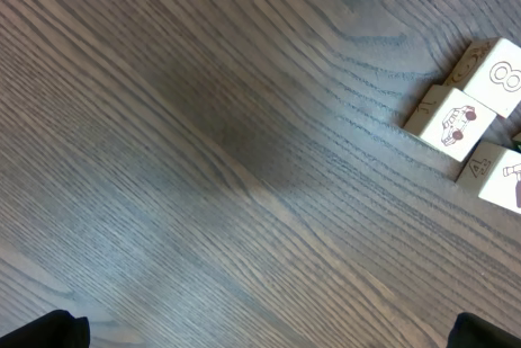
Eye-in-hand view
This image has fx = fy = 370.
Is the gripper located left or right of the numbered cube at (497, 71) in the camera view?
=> left
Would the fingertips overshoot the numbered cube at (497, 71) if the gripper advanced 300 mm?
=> Yes.
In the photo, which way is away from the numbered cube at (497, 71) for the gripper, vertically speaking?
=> down
